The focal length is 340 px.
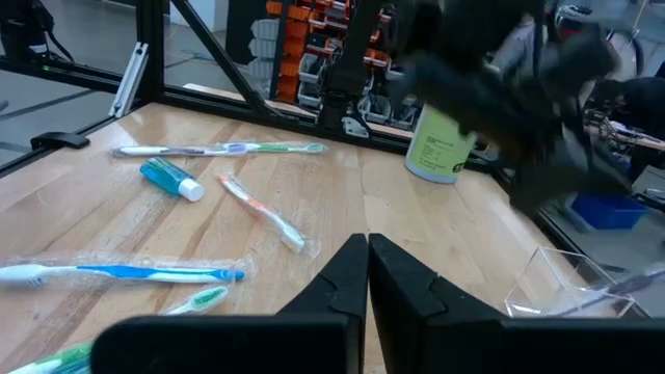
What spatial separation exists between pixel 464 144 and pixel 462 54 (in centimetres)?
35.9

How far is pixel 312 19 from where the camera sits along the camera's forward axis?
215.5 centimetres

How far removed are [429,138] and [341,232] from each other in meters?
0.276

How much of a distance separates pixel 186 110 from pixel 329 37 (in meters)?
1.815

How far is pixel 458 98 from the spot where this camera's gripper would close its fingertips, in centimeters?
21.6

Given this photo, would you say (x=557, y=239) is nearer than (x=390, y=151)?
Yes

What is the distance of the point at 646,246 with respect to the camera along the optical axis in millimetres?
2545

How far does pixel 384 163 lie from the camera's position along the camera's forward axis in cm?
65.1

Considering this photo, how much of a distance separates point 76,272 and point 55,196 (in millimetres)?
138

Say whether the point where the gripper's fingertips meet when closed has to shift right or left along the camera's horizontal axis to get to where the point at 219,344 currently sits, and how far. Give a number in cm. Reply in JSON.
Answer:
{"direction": "left", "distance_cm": 2.3}

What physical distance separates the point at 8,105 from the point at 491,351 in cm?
297.6

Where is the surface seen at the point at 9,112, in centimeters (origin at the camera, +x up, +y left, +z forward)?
(46.7, 198.1, 204.4)

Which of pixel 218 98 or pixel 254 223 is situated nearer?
pixel 254 223

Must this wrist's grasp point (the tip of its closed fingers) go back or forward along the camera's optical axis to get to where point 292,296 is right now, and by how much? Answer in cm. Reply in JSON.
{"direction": "forward", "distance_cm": 20.3}

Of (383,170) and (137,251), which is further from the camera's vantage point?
(383,170)

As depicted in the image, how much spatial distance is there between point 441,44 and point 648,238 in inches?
137.15

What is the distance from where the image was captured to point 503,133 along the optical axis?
0.921 feet

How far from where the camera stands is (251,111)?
0.674 metres

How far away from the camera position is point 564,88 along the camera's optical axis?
260mm

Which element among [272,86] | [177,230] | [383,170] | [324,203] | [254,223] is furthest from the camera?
[272,86]

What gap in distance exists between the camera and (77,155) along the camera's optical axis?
1.428 ft

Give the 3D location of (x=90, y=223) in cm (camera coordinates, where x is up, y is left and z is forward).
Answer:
(-3.5, 24.3, 33.4)

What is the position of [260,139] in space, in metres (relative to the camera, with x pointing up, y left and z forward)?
(0.090, 0.134, 0.615)

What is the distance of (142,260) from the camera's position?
0.309 meters

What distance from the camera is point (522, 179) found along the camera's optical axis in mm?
250

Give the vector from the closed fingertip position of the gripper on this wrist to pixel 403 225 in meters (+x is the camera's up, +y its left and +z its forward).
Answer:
(-0.033, -0.086, 0.357)

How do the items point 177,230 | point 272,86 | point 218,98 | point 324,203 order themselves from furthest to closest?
point 272,86
point 218,98
point 324,203
point 177,230
